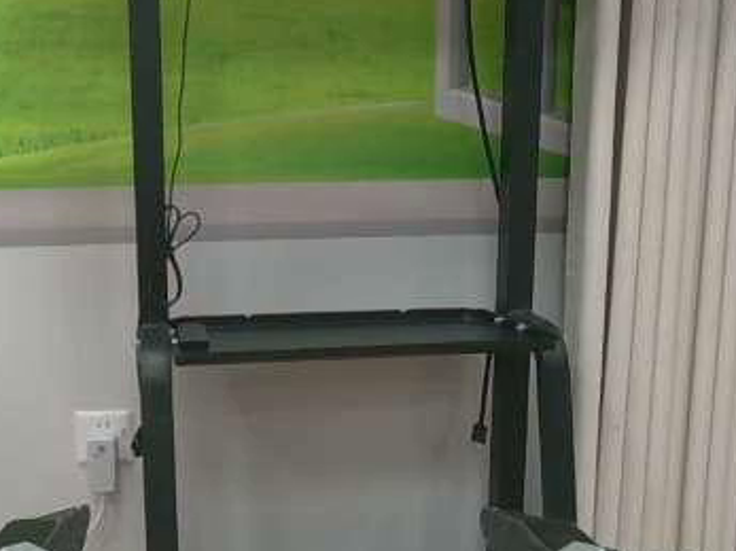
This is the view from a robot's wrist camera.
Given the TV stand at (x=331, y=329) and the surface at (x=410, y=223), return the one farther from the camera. The surface at (x=410, y=223) is further away.
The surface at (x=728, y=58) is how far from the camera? Roughly 124 cm.
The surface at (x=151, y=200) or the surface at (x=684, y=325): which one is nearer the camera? The surface at (x=151, y=200) is closest.
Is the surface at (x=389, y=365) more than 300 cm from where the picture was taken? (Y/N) N
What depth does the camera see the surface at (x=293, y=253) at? 128 cm.
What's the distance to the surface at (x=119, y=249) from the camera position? That's 122 cm.
